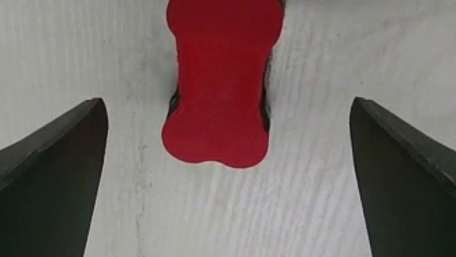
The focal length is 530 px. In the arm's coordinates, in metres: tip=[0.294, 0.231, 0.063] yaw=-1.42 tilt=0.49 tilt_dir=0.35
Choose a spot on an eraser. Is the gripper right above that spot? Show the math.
Eraser: at (220, 75)
Spot straight below the gripper: (238, 66)
Gap right in the picture: about -0.006 m
Gap up in the picture: about -0.004 m
Picture right, in the arm's axes = (cos(yaw), sin(yaw)) = (cos(-1.42), sin(-1.42)) = (0.150, -0.989)
Picture up, in the arm's axes = (-sin(yaw), cos(yaw)) = (0.989, 0.150)
Move = gap right * picture right + gap up * picture up = -0.006 * (0.150, -0.989) + (-0.004) * (0.989, 0.150) = (-0.005, 0.005) m
New position = tip + move = (0.294, 0.231) + (-0.005, 0.005) = (0.289, 0.236) m
Distance to move = sqrt((-0.005)^2 + 0.005^2) = 0.007 m
Lined up (within 0.02 m)? 0.007 < 0.02, so yes
